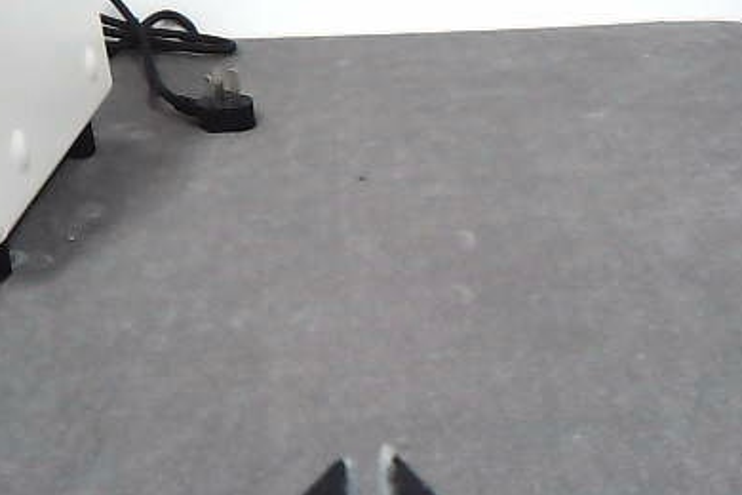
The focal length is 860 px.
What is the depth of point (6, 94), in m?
0.38
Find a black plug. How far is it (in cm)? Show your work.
Position in the image: (227, 111)
Edge pixels: (200, 104), (251, 98)
Size in pixels = sqrt((251 - 200)^2 + (104 - 98)^2) = 51 px
Actual size ≈ 3.3 cm
Distance from the camera = focal length * actual size / size in pixels = 860 * 3.3 / 51 = 55.6 cm
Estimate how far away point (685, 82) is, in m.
0.64
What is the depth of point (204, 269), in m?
0.41
